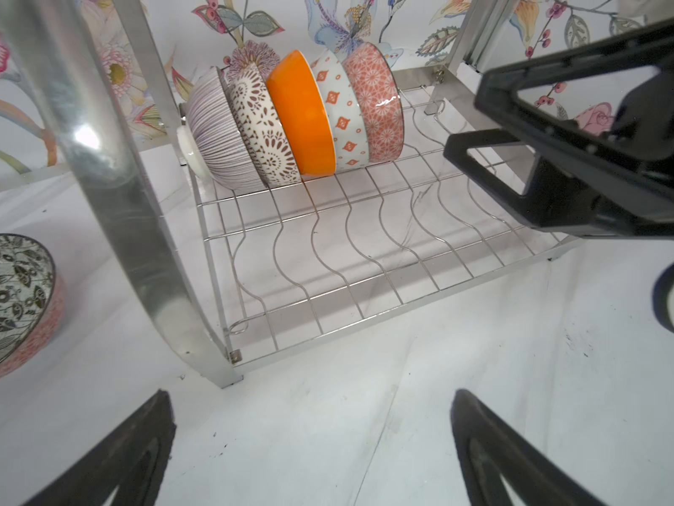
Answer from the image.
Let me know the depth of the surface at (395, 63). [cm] 55cm.
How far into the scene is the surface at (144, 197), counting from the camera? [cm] 10cm.
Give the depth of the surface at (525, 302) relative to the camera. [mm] 325mm.
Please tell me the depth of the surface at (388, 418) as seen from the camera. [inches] 10in.
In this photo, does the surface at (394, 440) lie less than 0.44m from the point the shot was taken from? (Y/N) Y.
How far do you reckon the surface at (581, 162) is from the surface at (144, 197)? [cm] 17cm.
